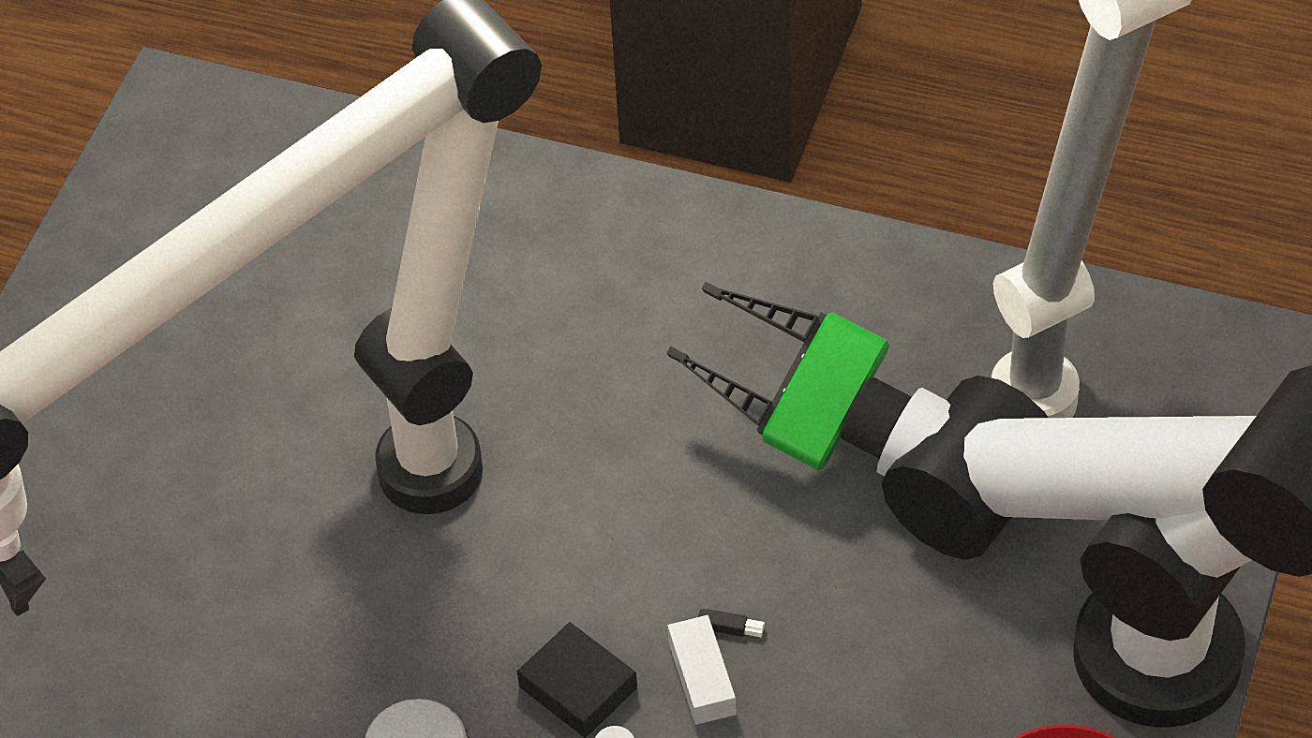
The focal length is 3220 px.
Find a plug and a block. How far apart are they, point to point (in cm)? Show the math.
Plug: pixel (733, 624), depth ≈ 274.2 cm
Block: pixel (701, 670), depth ≈ 269.7 cm
Offset in the image plane ≈ 4.5 cm
Depth offset = 274.2 - 269.7 = 4.5 cm
Distance = √(offset in the image plane² + depth offset²) = √(4.5² + 4.5²) = 6.4 cm
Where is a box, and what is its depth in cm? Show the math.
Position in the image: (577, 679)
Edge pixels: (540, 650), (615, 709)
Size in the image = √((615 - 540)² + (709 - 650)²) = 95 px
Actual size ≈ 8.2 cm
Distance from the camera = focal length · actual size / size in the image = 3220 · 8.2 / 95 = 277.9 cm
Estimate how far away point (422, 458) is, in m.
2.798
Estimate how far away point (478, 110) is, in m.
2.495
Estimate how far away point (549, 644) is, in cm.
271.8
